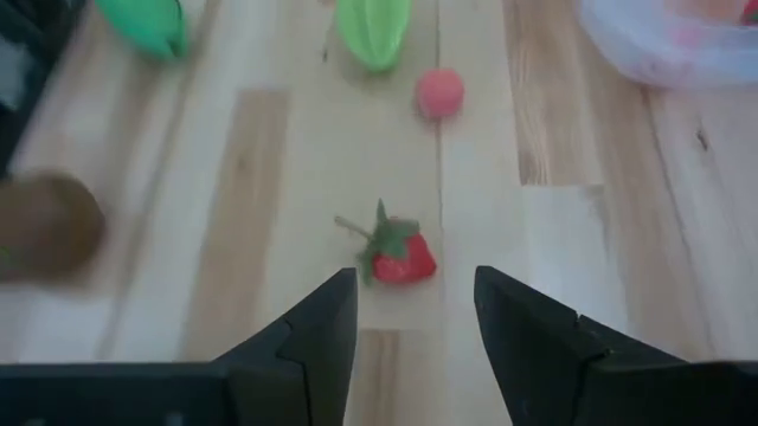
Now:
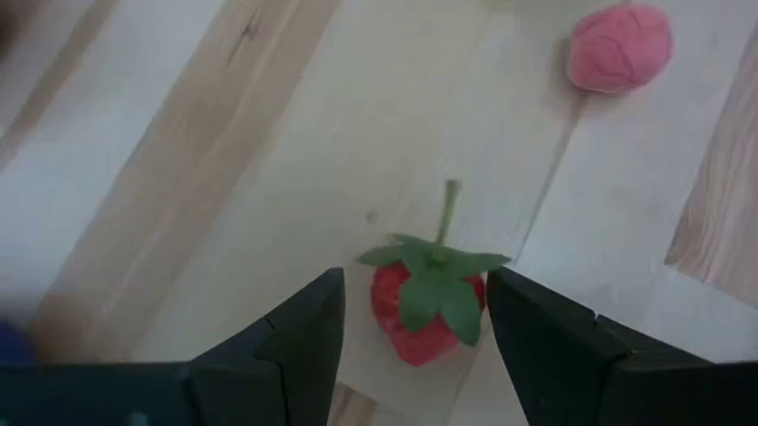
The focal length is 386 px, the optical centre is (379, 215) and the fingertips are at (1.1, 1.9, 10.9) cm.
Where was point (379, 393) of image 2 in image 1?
[399, 323]
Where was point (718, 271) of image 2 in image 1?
[551, 175]
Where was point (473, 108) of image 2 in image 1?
[381, 151]
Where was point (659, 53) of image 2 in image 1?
[459, 87]
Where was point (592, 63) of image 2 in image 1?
[431, 103]
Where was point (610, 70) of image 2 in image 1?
[443, 103]
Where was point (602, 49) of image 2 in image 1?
[431, 95]
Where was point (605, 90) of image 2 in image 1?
[446, 113]
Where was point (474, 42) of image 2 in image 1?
[366, 117]
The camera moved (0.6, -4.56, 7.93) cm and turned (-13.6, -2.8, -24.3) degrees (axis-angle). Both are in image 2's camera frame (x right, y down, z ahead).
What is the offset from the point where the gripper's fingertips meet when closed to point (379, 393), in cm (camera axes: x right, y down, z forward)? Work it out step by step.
In image 1: (399, 323)
Lens distortion: small
Without the rotation = (399, 323) rotated by (13.6, 2.8, 24.3) degrees = (391, 234)
Shift in y = 234 − 393 = -159 px
Pixels from centre = 234 − 215 = 19 px
Depth = (focal length × move down − pixels from centre × move ahead) / shift = (386 × (-4.56) − 19 × 7.93) / (-159) = (-1760.16 − 150.67) / (-159) = -1910.83 / (-159) = 12.0 cm
Right of the camera = (x − centre x) × depth / focal length = (379 − 379) × 12.0 / 386 = 0.0 cm
Down from the camera = (y − centre y) × depth / focal length = (393 − 215) × 12.0 / 386 = 5.5 cm
Offset = (right, down, depth) − fingertips = (0.0, 5.5, 12.0) − (1.1, 1.9, 10.9) = (-1.1, 3.6, 1.1) cm
If I closed now, would that point be between the fingertips? no
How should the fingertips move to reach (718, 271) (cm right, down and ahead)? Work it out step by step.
In image 1: (551, 175)
Lens distortion: small
Without the rotation = (551, 175) rotated by (13.6, 2.8, 24.3) degrees = (600, 164)
Shift in x = 600 − 718 = -118 px
Pixels from centre = 600 − 379 = 221 px
Depth = (focal length × move right − pixels from centre × move ahead) / shift = (386 × 0.6 − 221 × 7.93) / (-118) = (231.6 − 1752.53) / (-118) = -1520.93 / (-118) = 12.9 cm
Right of the camera ≈ 11.5 cm
Down from the camera ≈ 1.9 cm
Offset = (right, down, depth) − fingertips = (11.5, 1.9, 12.9) − (1.1, 1.9, 10.9) = (10.4, 0.0, 2.0) cm
If I closed now, would that point be between the fingertips? no
